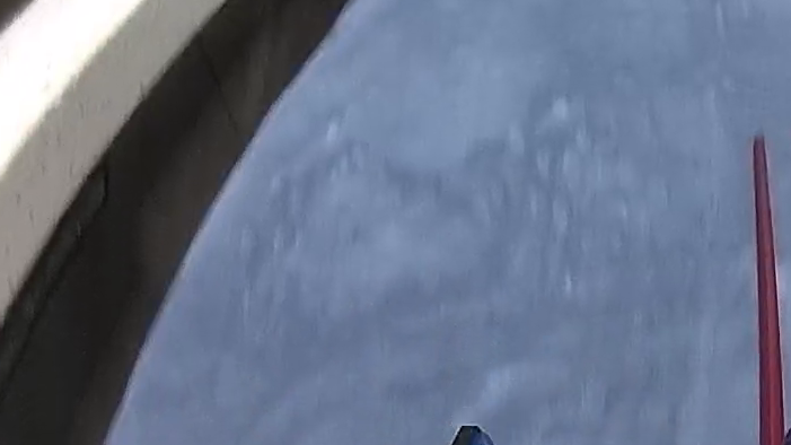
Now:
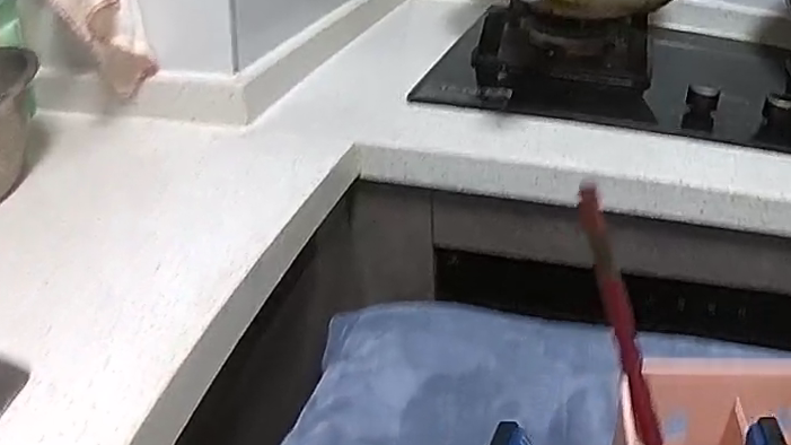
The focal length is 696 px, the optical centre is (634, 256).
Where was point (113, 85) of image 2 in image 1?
out of view
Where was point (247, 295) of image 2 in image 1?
out of view
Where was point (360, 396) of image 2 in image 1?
out of view
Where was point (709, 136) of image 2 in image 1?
out of view
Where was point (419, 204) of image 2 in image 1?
out of view
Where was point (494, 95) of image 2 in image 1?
out of view
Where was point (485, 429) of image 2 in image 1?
out of view
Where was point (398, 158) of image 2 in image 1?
out of view
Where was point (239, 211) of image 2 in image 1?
out of view
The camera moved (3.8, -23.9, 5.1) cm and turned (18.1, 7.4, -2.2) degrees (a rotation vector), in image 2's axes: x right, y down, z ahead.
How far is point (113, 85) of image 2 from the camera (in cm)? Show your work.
In image 1: out of view, so can't triangulate
Depth by eye ≈ 59.7 cm
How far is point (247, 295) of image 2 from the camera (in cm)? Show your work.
In image 1: out of view, so can't triangulate
Depth by eye ≈ 46.1 cm
